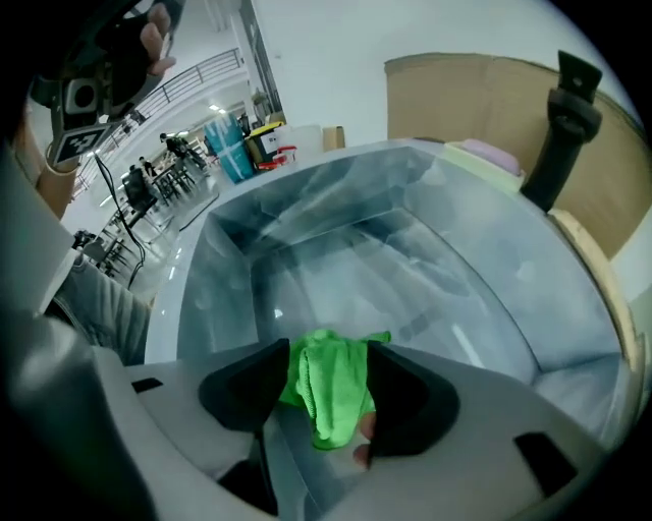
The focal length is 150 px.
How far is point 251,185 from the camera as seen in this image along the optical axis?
19.7 centimetres

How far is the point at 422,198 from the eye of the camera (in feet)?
0.80

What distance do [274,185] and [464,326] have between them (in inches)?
12.57

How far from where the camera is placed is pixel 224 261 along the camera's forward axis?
0.18m

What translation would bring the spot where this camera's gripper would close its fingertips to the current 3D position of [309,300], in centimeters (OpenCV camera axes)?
(-1.8, 0.0, 10.5)

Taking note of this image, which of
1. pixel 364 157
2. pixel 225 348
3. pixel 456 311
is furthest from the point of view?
pixel 364 157

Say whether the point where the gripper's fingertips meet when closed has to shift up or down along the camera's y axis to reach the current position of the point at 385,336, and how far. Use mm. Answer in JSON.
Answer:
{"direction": "down", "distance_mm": 29}

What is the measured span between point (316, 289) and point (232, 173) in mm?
2283

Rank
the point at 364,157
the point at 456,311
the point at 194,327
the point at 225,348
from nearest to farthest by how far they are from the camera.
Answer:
the point at 194,327, the point at 225,348, the point at 456,311, the point at 364,157

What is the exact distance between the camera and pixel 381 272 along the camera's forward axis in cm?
22.3

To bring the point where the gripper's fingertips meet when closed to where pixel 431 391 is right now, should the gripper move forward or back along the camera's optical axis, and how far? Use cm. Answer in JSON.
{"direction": "back", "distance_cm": 6.9}

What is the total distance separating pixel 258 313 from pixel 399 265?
8.91 inches

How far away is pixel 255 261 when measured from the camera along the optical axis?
0.886ft

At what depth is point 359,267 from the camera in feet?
0.77

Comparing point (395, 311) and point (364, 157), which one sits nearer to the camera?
point (395, 311)

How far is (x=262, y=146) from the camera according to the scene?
1434mm

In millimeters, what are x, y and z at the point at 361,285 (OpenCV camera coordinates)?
(49, 32, 215)

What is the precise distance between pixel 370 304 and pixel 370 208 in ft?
0.61

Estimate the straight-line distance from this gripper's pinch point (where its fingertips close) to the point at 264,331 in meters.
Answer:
0.12

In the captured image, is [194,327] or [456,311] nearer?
[194,327]

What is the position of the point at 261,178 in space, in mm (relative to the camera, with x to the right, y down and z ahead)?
(-99, -128, 205)

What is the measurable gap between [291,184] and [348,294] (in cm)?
17.6

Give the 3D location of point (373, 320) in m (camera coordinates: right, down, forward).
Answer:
(0.058, 0.072, 0.183)

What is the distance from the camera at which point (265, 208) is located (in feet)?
0.70

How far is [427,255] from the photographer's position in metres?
0.23

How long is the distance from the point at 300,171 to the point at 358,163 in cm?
9.1

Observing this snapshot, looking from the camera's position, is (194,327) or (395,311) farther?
(395,311)
